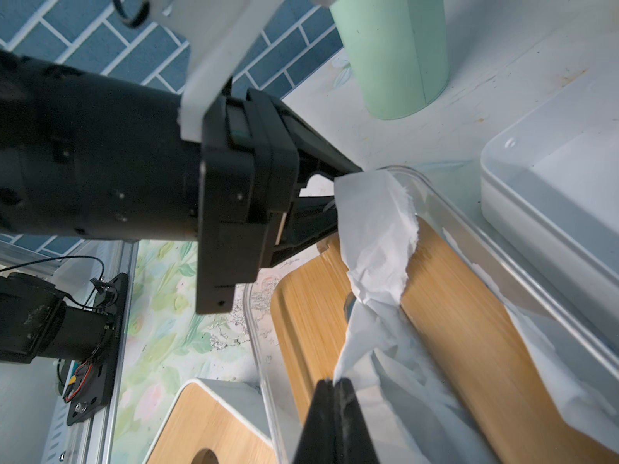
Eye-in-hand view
[request] Which has the larger depth value, point (344,76) or point (290,186)?
[reply] Point (344,76)
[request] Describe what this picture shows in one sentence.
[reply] A black robot gripper is at a white tissue coming out of a clear box with a wooden lid, with a pale green container, a white bin and a tiled wall nearby.
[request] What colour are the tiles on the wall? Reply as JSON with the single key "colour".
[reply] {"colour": "blue"}
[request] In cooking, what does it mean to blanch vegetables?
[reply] Boil briefly, then cool in ice water
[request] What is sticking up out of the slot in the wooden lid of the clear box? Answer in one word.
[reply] Tissue
[request] Checking: how far is the bamboo board at (475,322) from my camera right now? Round it. Spell it out.
[reply] Eleven centimetres
